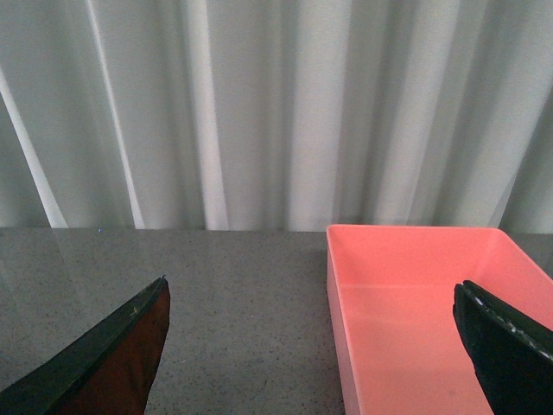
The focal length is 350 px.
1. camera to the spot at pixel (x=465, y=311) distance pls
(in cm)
9.4
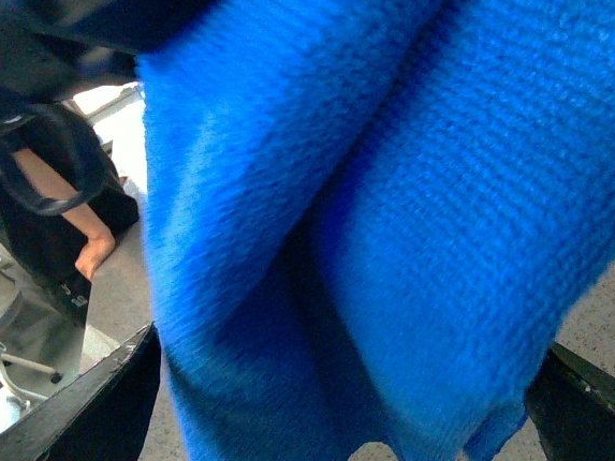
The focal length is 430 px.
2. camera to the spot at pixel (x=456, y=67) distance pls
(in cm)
6.0
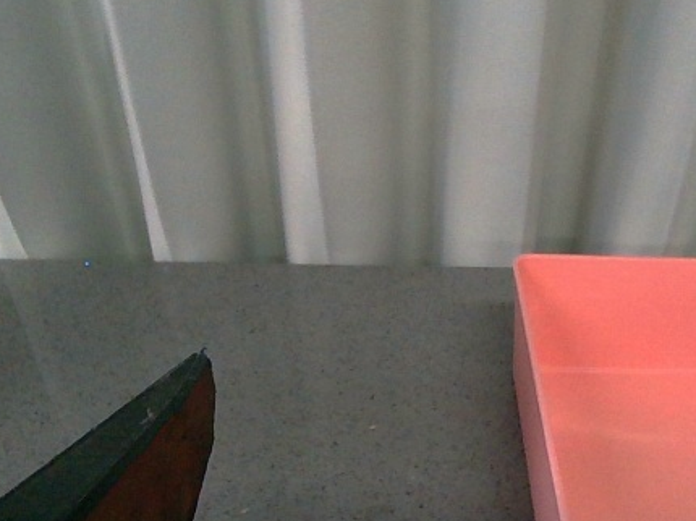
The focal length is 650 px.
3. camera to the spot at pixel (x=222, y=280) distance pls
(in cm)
65.2
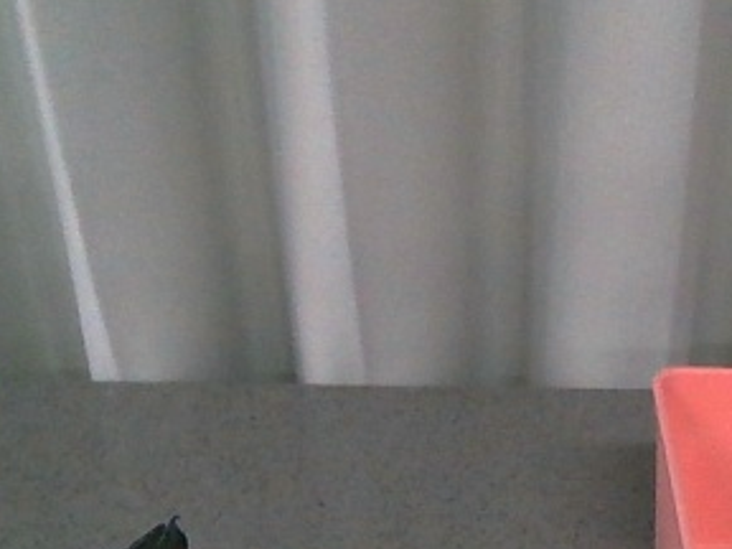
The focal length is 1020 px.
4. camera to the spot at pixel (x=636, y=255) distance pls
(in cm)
60.0
